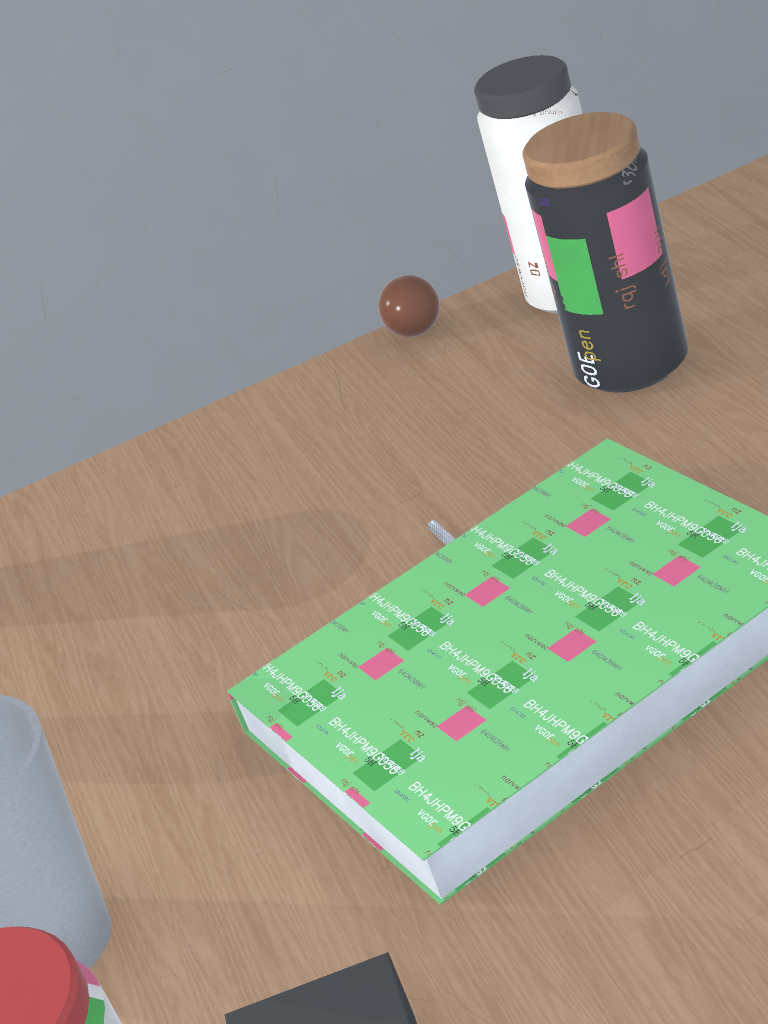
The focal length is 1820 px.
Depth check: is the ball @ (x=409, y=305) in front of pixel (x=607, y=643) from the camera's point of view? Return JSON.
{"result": false}

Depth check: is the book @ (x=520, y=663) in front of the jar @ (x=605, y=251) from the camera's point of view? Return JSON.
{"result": true}

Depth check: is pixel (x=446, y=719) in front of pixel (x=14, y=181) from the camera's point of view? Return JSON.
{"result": true}

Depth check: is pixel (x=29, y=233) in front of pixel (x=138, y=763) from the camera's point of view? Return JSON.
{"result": false}

